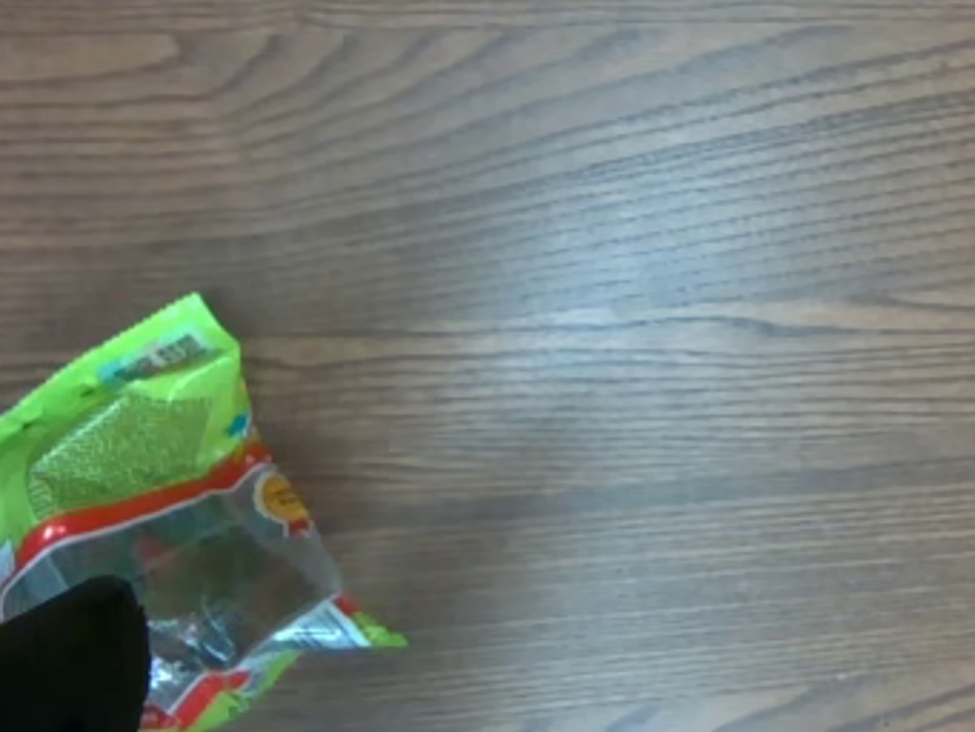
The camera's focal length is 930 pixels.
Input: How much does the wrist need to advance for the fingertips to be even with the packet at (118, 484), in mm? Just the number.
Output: 181
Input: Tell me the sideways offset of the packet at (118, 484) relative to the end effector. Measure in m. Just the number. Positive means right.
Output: -0.169
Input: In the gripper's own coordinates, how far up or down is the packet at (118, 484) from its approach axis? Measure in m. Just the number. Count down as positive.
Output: 0.118
